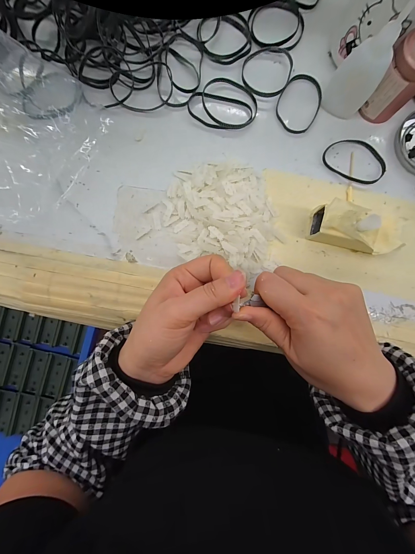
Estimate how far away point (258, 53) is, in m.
0.265
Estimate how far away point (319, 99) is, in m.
0.264
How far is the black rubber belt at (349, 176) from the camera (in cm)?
26.4
